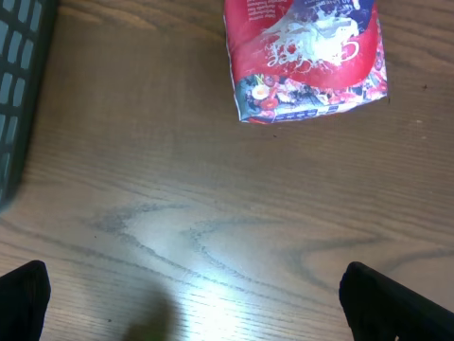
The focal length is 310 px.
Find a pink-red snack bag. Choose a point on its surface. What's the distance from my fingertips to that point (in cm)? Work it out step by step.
Where the fingertips would meet: at (189, 280), depth ≈ 9.5 cm
Pink-red snack bag: at (306, 45), depth ≈ 26.2 cm
Forward = object depth - fingertip depth = 26.2 - 9.5 = 16.7 cm
Right of the fingertips ≈ 9.9 cm
Down from the fingertips ≈ -14.1 cm
Straight-line distance = √(forward² + right² + down²) = √(16.7² + 9.9² + (-14.1)²) = 24.0 cm
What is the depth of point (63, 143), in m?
0.344
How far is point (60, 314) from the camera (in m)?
0.357
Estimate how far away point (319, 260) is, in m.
0.335
